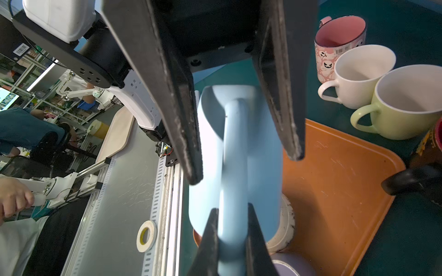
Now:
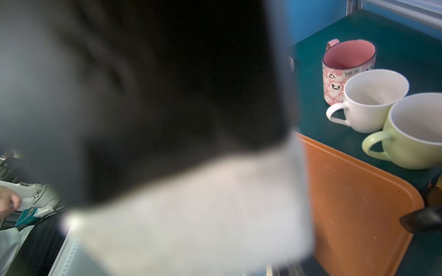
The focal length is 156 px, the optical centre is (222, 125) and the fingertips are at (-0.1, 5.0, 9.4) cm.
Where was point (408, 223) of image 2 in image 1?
[388, 186]
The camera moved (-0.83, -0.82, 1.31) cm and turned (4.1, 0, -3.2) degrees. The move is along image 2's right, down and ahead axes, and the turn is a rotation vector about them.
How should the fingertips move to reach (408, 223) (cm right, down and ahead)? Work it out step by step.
Match in image 1: (388, 186)
Lens distortion: small
Corrected for the turn = (388, 186) rotated by (-4.1, 0, 3.2) degrees = (389, 209)
Disparity in x = 389 - 408 = -19 px
Pixels from centre = 389 - 222 = 167 px
Depth = (focal length * move right - pixels from centre * move ahead) / disparity = (156 * (-0.83) - 167 * 1.31) / (-19) = (-129.48 - 218.77) / (-19) = -348.25 / (-19) = 18.3 cm
Right of the camera ≈ 21.8 cm
Down from the camera ≈ 10.9 cm
From the fingertips = (right, down, depth) - fingertips = (21.8, 10.9, 18.3) - (-0.1, 5.0, 9.4) = (21.9, 5.9, 8.9) cm
Between the fingers? no
